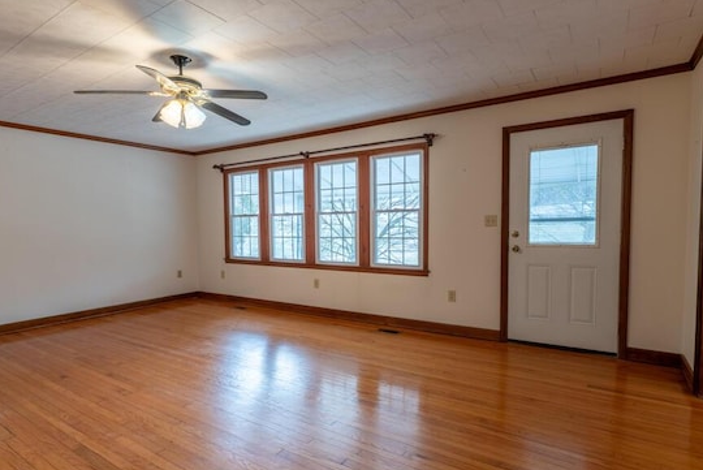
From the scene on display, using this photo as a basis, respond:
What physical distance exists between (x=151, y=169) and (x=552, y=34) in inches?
215

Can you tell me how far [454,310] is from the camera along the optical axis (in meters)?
4.30

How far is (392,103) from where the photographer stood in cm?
413

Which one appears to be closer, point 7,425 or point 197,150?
point 7,425

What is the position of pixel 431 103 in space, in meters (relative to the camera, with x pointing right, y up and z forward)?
(0.81, 1.33, 4.15)

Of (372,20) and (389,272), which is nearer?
(372,20)

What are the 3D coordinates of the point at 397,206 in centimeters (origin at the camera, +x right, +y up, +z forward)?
(54, 33, 472)

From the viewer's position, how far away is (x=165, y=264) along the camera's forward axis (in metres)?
6.25

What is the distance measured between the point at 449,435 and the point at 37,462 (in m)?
2.14

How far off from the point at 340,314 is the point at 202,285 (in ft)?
9.31

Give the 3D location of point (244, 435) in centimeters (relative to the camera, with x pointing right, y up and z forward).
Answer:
(-61, -114, 224)

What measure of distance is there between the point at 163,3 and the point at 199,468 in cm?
243

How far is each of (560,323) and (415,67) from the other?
265cm

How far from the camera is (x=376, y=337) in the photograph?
4.21m

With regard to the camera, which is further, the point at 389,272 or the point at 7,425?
the point at 389,272

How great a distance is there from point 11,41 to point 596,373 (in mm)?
4780

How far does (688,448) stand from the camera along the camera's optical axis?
2.06 meters

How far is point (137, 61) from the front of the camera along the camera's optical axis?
9.85 feet

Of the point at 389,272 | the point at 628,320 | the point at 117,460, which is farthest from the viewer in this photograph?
the point at 389,272

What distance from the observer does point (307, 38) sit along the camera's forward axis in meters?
2.69

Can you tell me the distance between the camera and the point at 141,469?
1.92m

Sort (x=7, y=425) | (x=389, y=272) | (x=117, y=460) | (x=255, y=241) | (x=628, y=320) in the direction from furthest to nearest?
(x=255, y=241) → (x=389, y=272) → (x=628, y=320) → (x=7, y=425) → (x=117, y=460)

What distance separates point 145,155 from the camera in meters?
5.95
